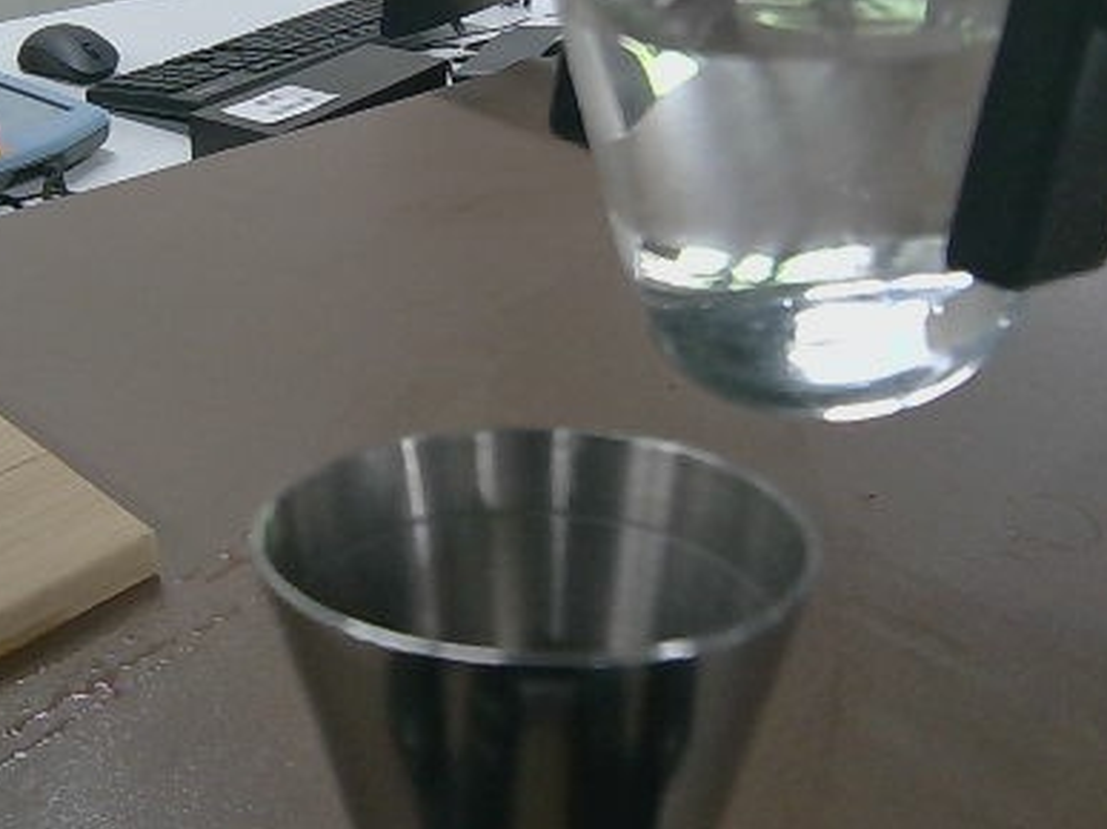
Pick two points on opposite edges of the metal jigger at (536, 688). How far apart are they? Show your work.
Physical size ≈ 3.6 cm
Endpoints: (307, 688), (768, 688)
Apparent size = 768 - 307 = 461 px
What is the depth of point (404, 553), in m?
0.13
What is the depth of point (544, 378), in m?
0.55
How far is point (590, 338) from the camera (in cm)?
58.5
